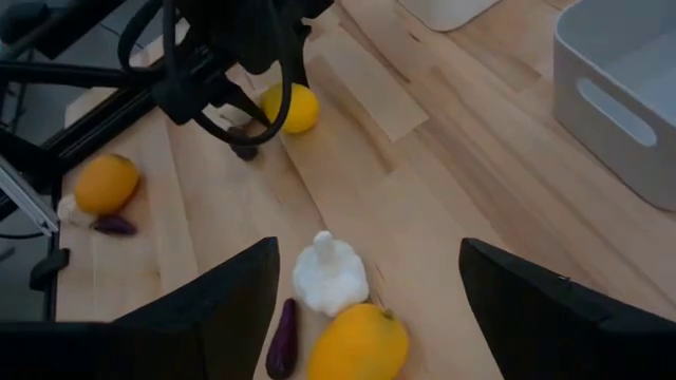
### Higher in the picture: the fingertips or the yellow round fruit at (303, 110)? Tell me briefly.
The yellow round fruit at (303, 110) is higher in the picture.

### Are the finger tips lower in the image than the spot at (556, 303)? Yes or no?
No.

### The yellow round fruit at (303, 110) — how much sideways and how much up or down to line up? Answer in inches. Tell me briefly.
1.9in to the left and 0.4in up, roughly.

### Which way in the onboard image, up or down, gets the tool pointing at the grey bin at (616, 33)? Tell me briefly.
Up, in its own frame.

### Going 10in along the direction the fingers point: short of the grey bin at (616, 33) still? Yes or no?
no

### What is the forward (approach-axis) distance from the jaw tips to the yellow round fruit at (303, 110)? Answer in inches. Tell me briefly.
It's 10.2in.

